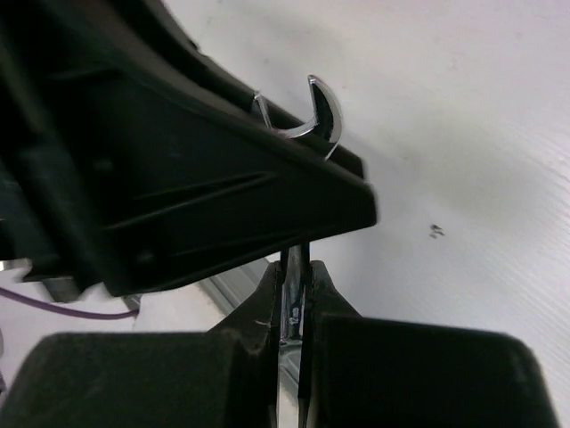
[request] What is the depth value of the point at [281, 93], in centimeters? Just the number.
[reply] 30.8
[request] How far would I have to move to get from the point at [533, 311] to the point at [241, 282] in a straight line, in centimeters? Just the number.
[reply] 23.9
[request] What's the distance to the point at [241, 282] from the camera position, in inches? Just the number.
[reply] 13.7
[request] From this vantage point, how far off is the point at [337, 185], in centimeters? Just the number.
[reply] 10.1
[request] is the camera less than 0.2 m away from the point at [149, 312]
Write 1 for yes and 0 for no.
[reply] 0
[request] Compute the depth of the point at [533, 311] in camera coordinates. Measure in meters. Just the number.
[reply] 0.207
